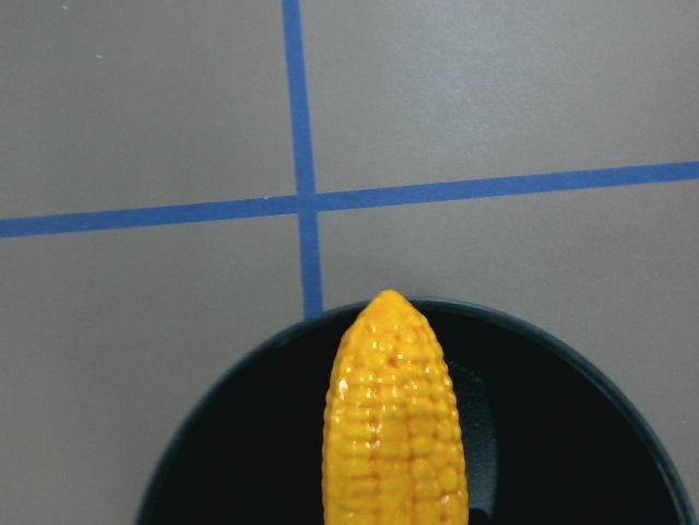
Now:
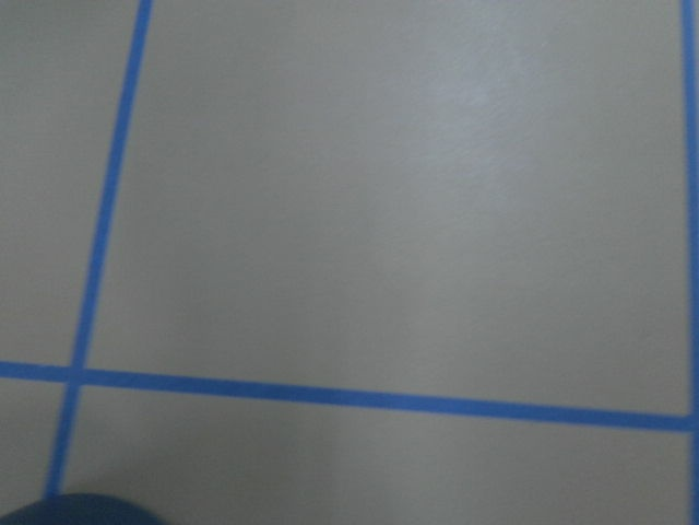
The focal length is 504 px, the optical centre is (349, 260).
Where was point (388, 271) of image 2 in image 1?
[645, 35]
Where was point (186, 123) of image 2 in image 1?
out of view
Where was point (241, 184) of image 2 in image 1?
out of view
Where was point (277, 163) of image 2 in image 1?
out of view
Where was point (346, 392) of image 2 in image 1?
[637, 169]
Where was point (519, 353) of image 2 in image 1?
out of view
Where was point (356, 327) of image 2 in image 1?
[627, 98]
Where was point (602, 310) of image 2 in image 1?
out of view
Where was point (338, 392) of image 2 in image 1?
[627, 171]
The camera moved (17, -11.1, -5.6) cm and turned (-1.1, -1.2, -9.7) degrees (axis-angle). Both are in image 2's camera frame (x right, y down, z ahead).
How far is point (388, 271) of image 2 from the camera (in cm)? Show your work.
In image 1: (645, 35)
Lens distortion: small
Corrected for the turn = (645, 35) rotated by (1.1, 1.2, 9.7) degrees = (697, 76)
Disparity in x = 697 − 388 = 309 px
Pixels from centre = 697 − 349 = 348 px
Depth = (focal length × move right − pixels from centre × move ahead) / disparity = (504 × 17 − 348 × (-5.6)) / 309 = (8568 − (-1948.8)) / 309 = 10516.8 / 309 = 34.0 cm
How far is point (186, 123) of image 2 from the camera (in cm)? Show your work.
In image 1: out of view, so can't triangulate
Depth by eye ≈ 35.6 cm
